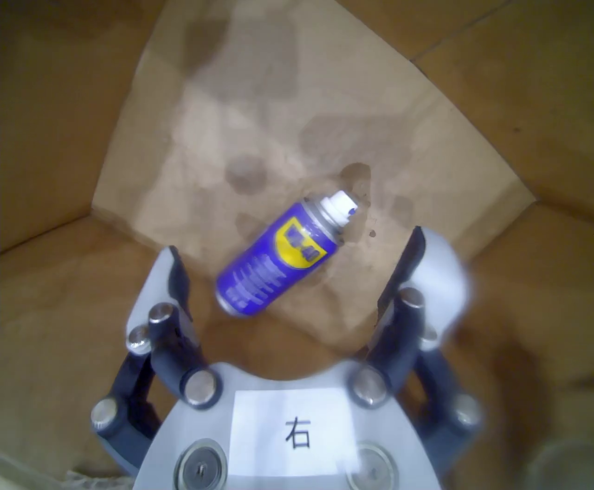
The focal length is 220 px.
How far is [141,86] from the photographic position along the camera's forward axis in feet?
0.47

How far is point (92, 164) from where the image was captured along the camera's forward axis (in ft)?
0.50

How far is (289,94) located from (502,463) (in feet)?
0.82

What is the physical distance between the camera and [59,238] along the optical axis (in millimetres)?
152

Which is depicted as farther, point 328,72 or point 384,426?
point 328,72

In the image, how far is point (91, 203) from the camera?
7.00 inches

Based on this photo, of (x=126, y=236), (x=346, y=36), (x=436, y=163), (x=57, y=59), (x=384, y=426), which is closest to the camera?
(x=384, y=426)

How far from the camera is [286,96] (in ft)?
0.47

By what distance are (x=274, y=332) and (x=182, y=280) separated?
0.420 ft

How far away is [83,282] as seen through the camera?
0.14 m

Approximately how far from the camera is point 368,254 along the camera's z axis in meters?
0.19

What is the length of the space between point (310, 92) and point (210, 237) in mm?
132

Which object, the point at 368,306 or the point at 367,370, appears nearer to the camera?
the point at 367,370

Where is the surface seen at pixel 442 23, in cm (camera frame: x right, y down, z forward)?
(7.2, -10.2, 9.5)

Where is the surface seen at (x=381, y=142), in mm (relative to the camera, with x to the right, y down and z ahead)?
(62, -66, 150)

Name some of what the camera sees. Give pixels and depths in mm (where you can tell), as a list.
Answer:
- blue spray can (284,259)
- stained box floor (260,93): 142 mm

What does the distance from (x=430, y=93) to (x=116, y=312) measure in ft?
0.80

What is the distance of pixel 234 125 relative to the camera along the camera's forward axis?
0.495 feet
